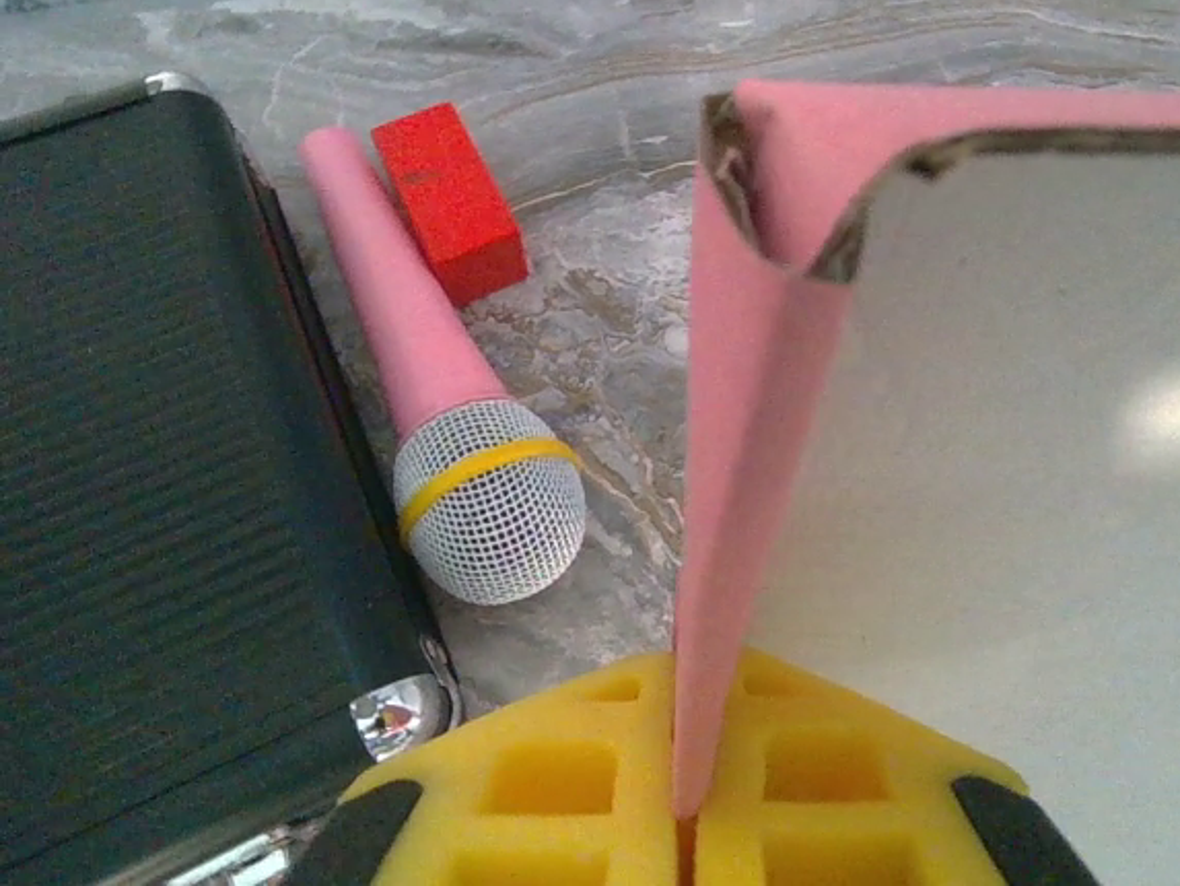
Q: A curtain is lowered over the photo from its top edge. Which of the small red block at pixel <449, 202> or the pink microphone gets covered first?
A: the small red block
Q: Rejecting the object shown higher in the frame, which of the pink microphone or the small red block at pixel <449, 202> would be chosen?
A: the pink microphone
